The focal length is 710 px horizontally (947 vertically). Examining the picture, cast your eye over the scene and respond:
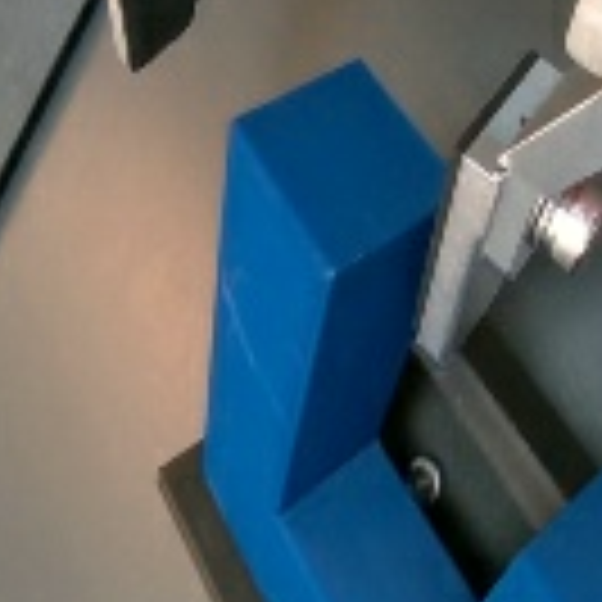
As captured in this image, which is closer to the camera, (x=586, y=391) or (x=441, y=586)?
(x=441, y=586)

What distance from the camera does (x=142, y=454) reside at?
25.3 cm

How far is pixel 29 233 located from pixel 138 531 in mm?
111

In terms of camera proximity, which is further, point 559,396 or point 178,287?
point 178,287

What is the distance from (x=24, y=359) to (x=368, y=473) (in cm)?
18.0

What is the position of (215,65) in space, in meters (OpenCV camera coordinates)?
(-0.031, -0.063, 0.249)

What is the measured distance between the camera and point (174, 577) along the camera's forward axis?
0.241 metres

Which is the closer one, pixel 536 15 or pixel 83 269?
pixel 536 15

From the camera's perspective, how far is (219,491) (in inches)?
7.54

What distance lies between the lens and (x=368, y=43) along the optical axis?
0.217m

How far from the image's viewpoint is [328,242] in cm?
11.3

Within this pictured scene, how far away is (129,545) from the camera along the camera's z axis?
0.253 m

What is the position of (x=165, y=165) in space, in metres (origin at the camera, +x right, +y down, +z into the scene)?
(-0.050, -0.037, 0.257)

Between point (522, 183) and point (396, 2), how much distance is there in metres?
0.125

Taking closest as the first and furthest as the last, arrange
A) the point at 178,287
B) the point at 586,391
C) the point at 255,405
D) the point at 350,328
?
the point at 350,328
the point at 255,405
the point at 586,391
the point at 178,287

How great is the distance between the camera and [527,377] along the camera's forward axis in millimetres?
181

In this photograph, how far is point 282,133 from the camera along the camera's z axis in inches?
4.85

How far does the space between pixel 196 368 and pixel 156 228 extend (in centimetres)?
4.4

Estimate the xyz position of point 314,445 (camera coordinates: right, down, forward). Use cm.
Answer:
(0.3, 2.3, 14.9)

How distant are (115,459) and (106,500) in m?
0.012

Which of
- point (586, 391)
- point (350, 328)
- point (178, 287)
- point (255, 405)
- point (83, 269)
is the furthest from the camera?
point (83, 269)

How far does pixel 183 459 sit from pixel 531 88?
129mm

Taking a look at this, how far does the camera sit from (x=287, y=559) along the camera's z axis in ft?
0.534
